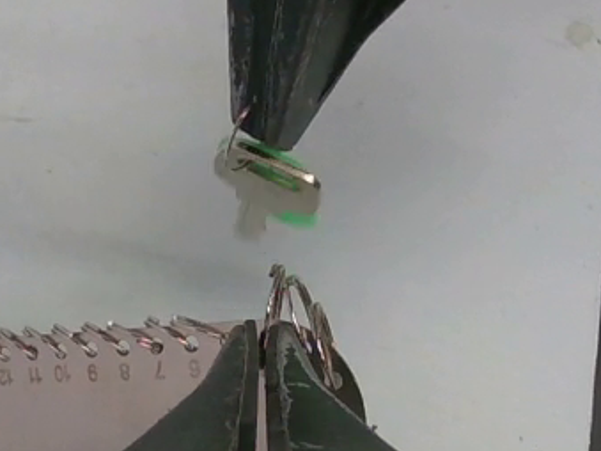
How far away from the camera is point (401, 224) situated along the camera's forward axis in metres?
0.245

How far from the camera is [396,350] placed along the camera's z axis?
22.4 centimetres

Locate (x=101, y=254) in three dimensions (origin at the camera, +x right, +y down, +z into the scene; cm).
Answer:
(-7.1, 1.0, 24.3)

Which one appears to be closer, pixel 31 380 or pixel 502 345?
pixel 31 380

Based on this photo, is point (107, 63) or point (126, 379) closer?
point (126, 379)

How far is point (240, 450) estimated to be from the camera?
0.271 feet

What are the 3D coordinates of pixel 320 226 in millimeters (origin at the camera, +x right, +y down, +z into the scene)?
(7, 1, 245)

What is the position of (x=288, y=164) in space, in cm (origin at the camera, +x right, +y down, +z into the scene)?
(-0.3, -1.3, 15.0)

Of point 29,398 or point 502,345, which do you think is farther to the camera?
point 502,345

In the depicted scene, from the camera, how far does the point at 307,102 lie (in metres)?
0.139

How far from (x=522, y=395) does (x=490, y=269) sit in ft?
0.142

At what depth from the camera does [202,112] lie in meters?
0.270

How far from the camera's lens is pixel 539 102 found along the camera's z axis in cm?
26.7

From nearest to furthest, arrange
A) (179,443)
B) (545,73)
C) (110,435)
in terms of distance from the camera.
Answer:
(179,443)
(110,435)
(545,73)

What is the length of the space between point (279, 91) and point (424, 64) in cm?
16.0

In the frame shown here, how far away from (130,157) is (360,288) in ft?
0.331

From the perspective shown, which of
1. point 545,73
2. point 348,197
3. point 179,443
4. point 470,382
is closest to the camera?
point 179,443

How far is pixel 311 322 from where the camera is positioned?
0.749ft

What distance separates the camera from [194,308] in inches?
9.15

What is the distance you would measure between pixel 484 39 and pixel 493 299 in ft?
0.363

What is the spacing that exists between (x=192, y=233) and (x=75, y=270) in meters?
0.043

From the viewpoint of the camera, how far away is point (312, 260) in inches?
9.42

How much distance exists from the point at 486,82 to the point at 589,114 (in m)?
0.039
